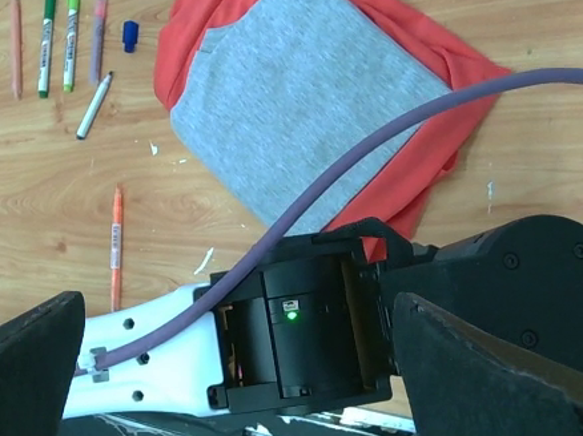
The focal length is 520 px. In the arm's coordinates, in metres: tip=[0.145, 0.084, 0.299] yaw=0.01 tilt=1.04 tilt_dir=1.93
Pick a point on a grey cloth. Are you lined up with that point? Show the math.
Grey cloth: pixel (300, 79)
Where the gripper would land if lowered straight down: (344, 292)
Gap right in the picture ≈ -0.086 m
Gap up in the picture ≈ 0.170 m
Picture right, in the arm's axes = (cos(yaw), sin(yaw)) = (cos(0.01), sin(0.01)) = (1.000, 0.010)
Picture up, in the arm's axes = (-sin(yaw), cos(yaw)) = (-0.010, 1.000)
Move = gap right × picture right + gap up × picture up = -0.086 × (1.000, 0.010) + 0.170 × (-0.010, 1.000) = (-0.088, 0.169) m
Target = tip + move = (0.145, 0.084) + (-0.088, 0.169) = (0.057, 0.253) m
Length of the move = √((-0.088)² + 0.169²) = 0.191 m
Lined up (within 0.02 m)? 0.191 ≥ 0.02, so no
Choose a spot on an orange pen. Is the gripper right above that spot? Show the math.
Orange pen: pixel (119, 194)
Where the gripper would land if lowered straight down: (344, 292)
Gap right in the picture ≈ -0.321 m
Gap up in the picture ≈ 0.097 m
Picture right, in the arm's axes = (cos(yaw), sin(yaw)) = (cos(0.01), sin(0.01)) = (1.000, 0.010)
Picture up, in the arm's axes = (-sin(yaw), cos(yaw)) = (-0.010, 1.000)
Move = gap right × picture right + gap up × picture up = -0.321 × (1.000, 0.010) + 0.097 × (-0.010, 1.000) = (-0.322, 0.094) m
Target = tip + move = (0.145, 0.084) + (-0.322, 0.094) = (-0.177, 0.178) m
Length of the move = √((-0.322)² + 0.094²) = 0.335 m
Lined up (within 0.02 m)? 0.335 ≥ 0.02, so no
